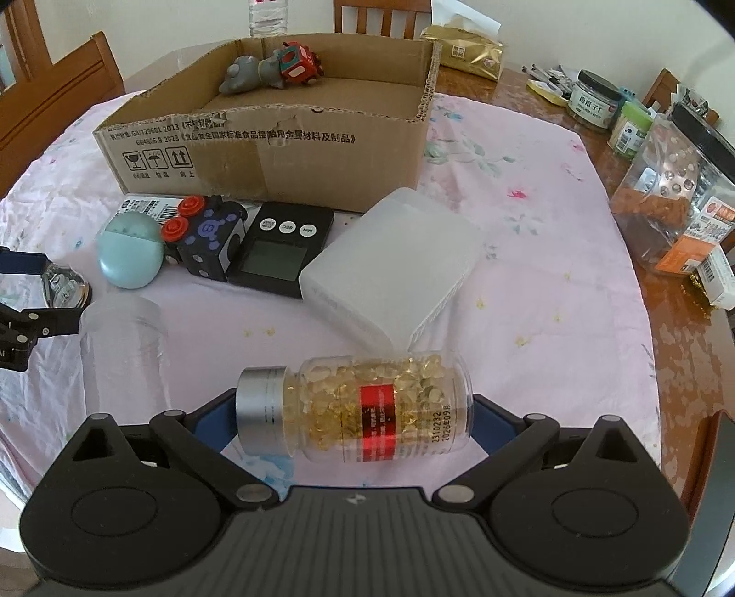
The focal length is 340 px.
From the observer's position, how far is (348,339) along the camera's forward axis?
179 mm

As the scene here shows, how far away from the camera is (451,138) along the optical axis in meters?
0.28

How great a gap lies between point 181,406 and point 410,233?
5.87 inches

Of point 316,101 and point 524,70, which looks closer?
point 316,101

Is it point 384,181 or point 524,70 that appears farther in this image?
point 524,70

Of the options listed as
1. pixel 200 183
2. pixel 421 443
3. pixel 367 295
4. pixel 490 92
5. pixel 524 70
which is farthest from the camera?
pixel 524 70

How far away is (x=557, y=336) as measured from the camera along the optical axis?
0.18 m

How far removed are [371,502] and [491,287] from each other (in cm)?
17.2

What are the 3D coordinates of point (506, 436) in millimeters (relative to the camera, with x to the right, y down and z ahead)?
(47, 38, 95)

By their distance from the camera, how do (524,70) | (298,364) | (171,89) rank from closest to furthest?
(298,364) → (171,89) → (524,70)

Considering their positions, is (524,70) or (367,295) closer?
(367,295)

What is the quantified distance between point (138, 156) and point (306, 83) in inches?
8.58

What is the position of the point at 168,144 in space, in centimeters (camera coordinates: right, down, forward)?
(-12.7, -11.6, 18.6)

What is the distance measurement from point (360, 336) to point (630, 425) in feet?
0.58

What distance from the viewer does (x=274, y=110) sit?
0.16m

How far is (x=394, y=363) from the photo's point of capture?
0.14m

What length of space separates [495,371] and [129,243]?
0.750ft

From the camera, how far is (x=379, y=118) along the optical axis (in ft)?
0.51

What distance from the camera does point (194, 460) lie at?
6.4 cm

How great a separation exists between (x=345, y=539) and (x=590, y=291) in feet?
0.77

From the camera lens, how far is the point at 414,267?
6.28 inches

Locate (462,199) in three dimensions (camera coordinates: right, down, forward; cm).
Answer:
(8.0, -8.6, 23.9)

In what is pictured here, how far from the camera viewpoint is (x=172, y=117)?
0.549 feet
